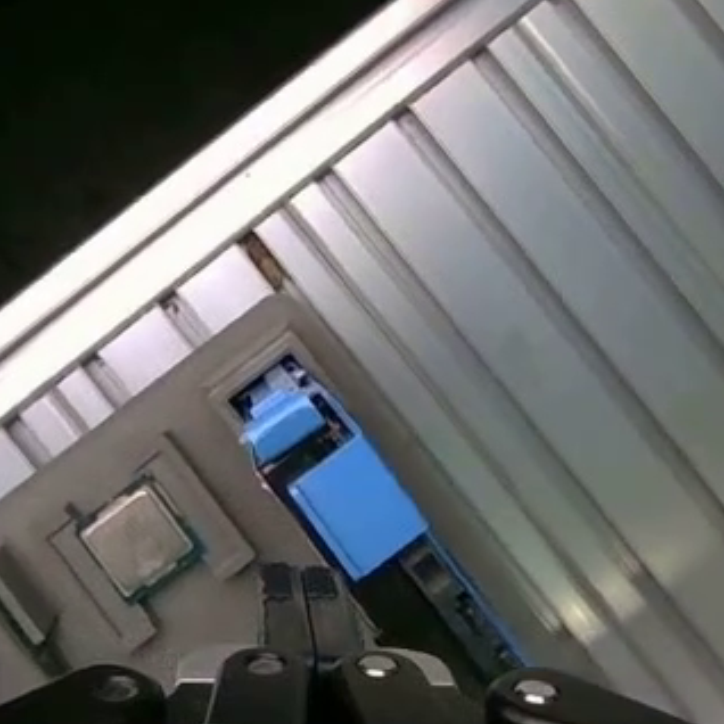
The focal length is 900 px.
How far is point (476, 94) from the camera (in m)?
0.364
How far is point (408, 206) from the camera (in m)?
0.363
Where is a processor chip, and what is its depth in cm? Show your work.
Pixel: (135, 538)
Opposite edges: (112, 504), (162, 577)
Apparent size = sqrt((162 - 112)^2 + (577 - 504)^2) = 88 px
Real size ≈ 3.4 cm
Distance from the camera = focal length * real size / apparent size = 900 * 3.4 / 88 = 34.8 cm
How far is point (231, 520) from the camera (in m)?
0.345
